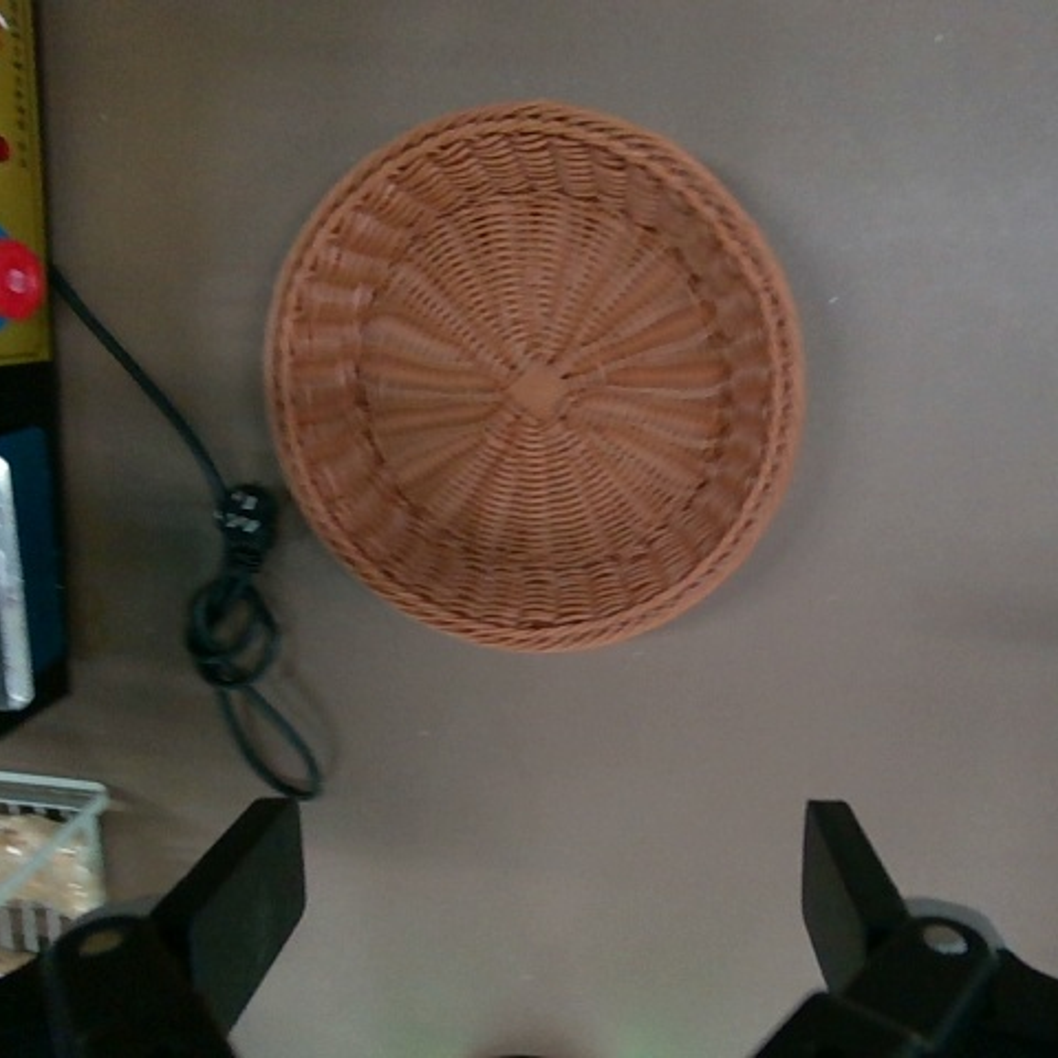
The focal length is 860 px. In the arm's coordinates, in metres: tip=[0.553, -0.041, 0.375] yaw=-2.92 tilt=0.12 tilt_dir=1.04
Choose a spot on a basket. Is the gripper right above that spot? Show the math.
Basket: at (538, 397)
Spot straight below the gripper: (649, 475)
Gap right in the picture ~ -0.064 m
Gap up in the picture ~ 0.046 m
Picture right, in the arm's axes = (cos(yaw), sin(yaw)) = (cos(-2.92), sin(-2.92)) = (-0.976, -0.220)
Picture up, in the arm's axes = (-sin(yaw), cos(yaw)) = (0.220, -0.976)
Move = gap right * picture right + gap up * picture up = -0.064 * (-0.976, -0.220) + 0.046 * (0.220, -0.976) = (0.073, -0.031) m
Target = tip + move = (0.553, -0.041) + (0.073, -0.031) = (0.626, -0.072) m
Length of the move = sqrt(0.073**2 + (-0.031)**2) = 0.079 m
Lined up (within 0.02 m)? 0.079 >= 0.02, so no
